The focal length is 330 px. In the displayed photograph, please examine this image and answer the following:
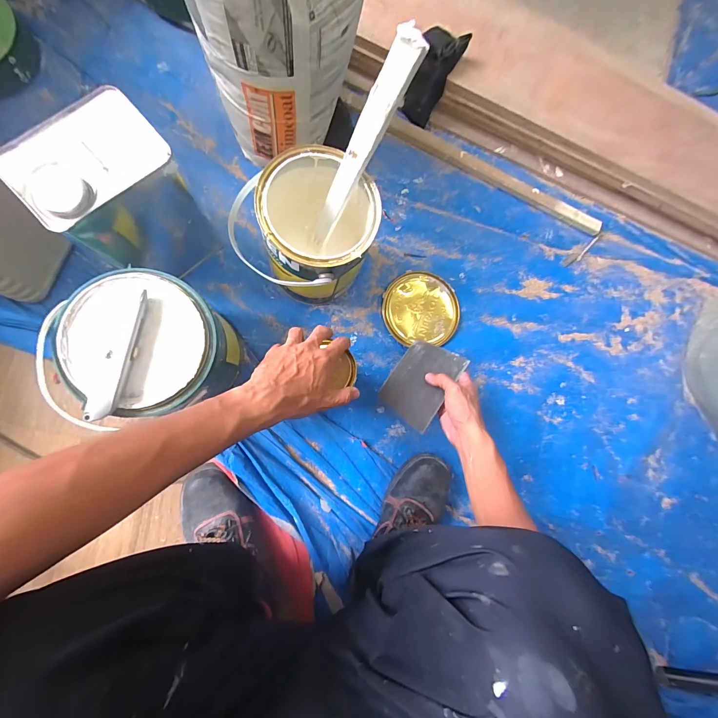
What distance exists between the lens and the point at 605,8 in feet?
2.475

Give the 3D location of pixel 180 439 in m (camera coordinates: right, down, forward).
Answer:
(-0.139, 0.062, 0.255)

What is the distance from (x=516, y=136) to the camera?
668mm

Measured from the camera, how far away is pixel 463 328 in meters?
0.662

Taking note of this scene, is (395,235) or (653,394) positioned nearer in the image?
(395,235)

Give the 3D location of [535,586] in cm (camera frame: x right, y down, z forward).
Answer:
(10.3, 13.3, 19.3)

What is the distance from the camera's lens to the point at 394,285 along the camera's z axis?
25.04 inches

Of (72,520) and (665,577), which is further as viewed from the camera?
(665,577)

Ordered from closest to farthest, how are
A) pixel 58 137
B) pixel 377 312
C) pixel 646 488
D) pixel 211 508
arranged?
pixel 58 137 < pixel 211 508 < pixel 377 312 < pixel 646 488

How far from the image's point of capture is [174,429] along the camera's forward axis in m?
0.256

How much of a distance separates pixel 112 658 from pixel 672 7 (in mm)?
1454

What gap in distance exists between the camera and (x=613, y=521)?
0.675 metres

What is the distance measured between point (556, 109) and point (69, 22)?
2.960 feet

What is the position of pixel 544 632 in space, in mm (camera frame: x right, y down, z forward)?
(95, 141, 170)

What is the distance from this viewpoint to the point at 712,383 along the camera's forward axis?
68.7 cm

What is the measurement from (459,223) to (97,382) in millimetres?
653

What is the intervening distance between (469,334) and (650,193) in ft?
1.629

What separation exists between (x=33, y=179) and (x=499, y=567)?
0.552 meters

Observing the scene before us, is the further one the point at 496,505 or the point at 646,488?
the point at 646,488

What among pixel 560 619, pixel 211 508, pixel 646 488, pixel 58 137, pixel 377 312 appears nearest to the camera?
pixel 560 619

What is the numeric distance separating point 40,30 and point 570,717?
41.82 inches

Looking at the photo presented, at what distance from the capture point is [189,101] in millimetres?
609

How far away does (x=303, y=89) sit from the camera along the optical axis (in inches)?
18.64
